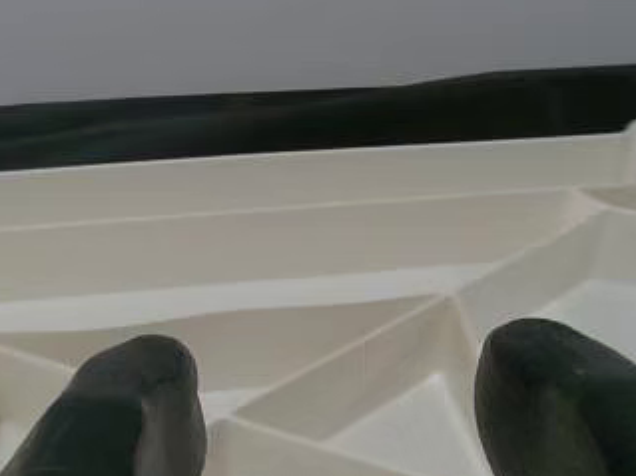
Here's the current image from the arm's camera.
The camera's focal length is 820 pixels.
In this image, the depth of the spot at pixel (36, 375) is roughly 23.1 cm.
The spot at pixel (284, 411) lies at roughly 23.2 cm from the camera.
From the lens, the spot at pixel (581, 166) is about 36.2 cm away.
